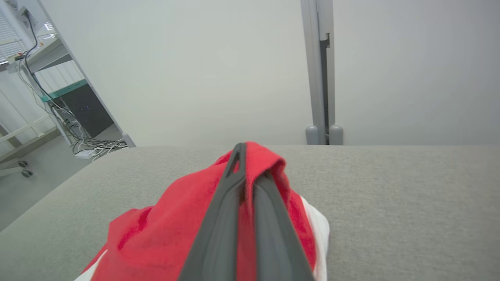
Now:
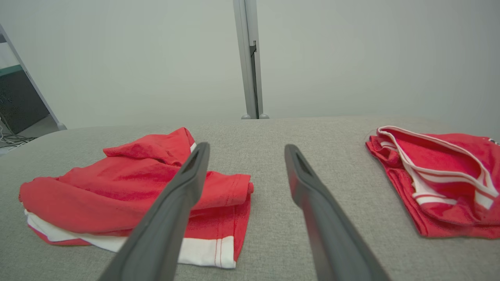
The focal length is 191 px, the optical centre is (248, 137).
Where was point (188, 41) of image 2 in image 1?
[242, 42]
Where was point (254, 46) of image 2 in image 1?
[326, 40]
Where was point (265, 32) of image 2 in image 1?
[344, 20]
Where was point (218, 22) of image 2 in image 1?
[279, 14]
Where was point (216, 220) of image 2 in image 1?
out of view
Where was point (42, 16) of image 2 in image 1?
[97, 31]
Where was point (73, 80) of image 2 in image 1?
[131, 93]
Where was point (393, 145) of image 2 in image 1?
out of view
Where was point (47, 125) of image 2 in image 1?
[115, 129]
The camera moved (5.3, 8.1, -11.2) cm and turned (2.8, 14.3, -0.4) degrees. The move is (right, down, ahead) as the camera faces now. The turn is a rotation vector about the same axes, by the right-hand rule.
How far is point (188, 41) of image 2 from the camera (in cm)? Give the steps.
In image 1: (242, 42)
Lens distortion: small
With the camera's turn undone = (242, 42) rotated by (-2.8, -14.3, 0.4) degrees = (194, 50)
Disparity in y = 50 - 41 = 9 px, too small to triangulate
Depth ~ 63.2 cm
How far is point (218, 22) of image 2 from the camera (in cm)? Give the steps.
In image 1: (279, 14)
Lens distortion: small
With the camera's turn undone = (279, 14) rotated by (-2.8, -14.3, 0.4) degrees = (232, 28)
Disparity in x = 232 - 218 = 14 px
Pixels from centre = 232 - 248 = -16 px
Depth = (focal length * move right - pixels from centre * move ahead) / disparity = (191 * 5.3 - (-16) * (-11.2)) / 14 = (1012.3 - 179.2) / 14 = 833.1 / 14 = 59.5 cm
